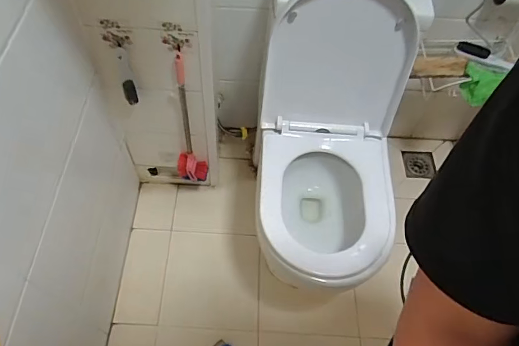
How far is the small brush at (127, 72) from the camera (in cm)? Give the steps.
Edge pixels: (119, 46), (133, 105)
True span across the line of sight: about 15.0 cm
Span in the image = sqrt((133 - 119)^2 + (105 - 46)^2) = 61 px
Focal length: about 410 px
Depth = focal length * true span / span in the image = 410 * 15.0 / 61 = 100.8 cm
